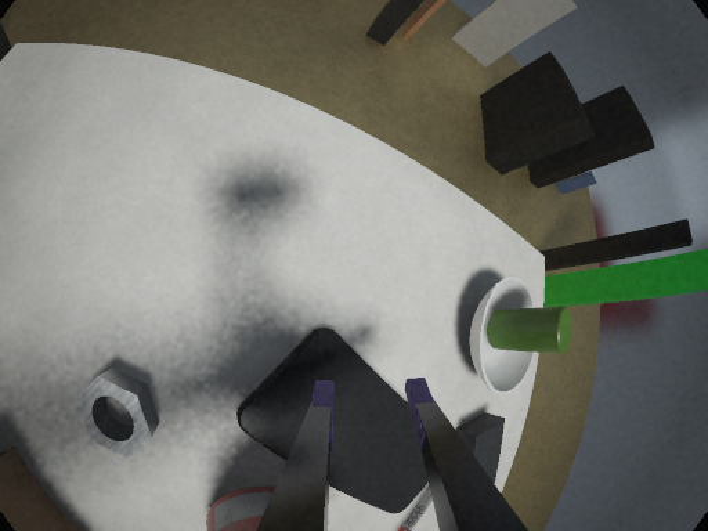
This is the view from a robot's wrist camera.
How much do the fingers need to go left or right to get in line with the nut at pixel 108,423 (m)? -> For the fingers to line up with the nut at pixel 108,423, the hand should shift 0.135 m to the left.
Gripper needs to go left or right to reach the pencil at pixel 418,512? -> To center on the pencil at pixel 418,512, the arm must translate right.
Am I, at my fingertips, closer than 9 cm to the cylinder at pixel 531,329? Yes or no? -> no
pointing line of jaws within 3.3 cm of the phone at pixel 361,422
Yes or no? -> no
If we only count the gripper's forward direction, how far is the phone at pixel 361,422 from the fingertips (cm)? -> The forward distance from the fingertips along the approach axis to the phone at pixel 361,422 is 2.2 cm.
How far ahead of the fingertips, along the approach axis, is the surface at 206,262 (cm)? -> The gripper's remaining advance to be level with the surface at 206,262 is 3.3 cm.
